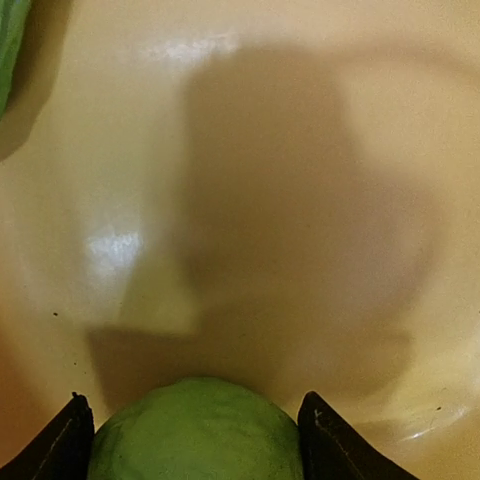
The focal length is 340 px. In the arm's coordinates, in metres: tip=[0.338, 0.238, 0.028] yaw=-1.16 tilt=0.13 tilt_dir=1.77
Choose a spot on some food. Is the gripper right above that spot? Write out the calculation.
Food: at (197, 429)
Where the gripper would land: (201, 375)
Error right in the image ≈ 0.003 m
Error up in the image ≈ 0.019 m (measured parallel to the ground, though from here the point appears below the landing spot)
Image right, in the arm's axes = (cos(yaw), sin(yaw)) = (cos(-1.16), sin(-1.16)) = (0.399, -0.917)
Image up, in the arm's axes = (-sin(yaw), cos(yaw)) = (0.917, 0.399)
Move = error right · image right + error up · image up = 0.003 · (0.399, -0.917) + 0.019 · (0.917, 0.399) = (0.019, 0.005) m
Target = tip + move = (0.338, 0.238) + (0.019, 0.005) = (0.357, 0.243) m
Distance to move = √(0.019² + 0.005²) = 0.01965 m
Lined up (within 0.02 m)? 0.01965 < 0.02, so yes
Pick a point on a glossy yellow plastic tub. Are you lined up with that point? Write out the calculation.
Glossy yellow plastic tub: at (248, 192)
Where the gripper would land: (201, 375)
Error right in the image ≈ 0.012 m
Error up in the image ≈ 0.062 m
Image right, in the arm's axes = (cos(yaw), sin(yaw)) = (cos(-1.16), sin(-1.16)) = (0.399, -0.917)
Image up, in the arm's axes = (-sin(yaw), cos(yaw)) = (0.917, 0.399)
Move = error right · image right + error up · image up = 0.012 · (0.399, -0.917) + 0.062 · (0.917, 0.399) = (0.062, 0.014) m
Target = tip + move = (0.338, 0.238) + (0.062, 0.014) = (0.400, 0.252) m
Distance to move = √(0.062² + 0.014²) = 0.064 m
Lined up (within 0.02 m)? 0.064 ≥ 0.02, so no
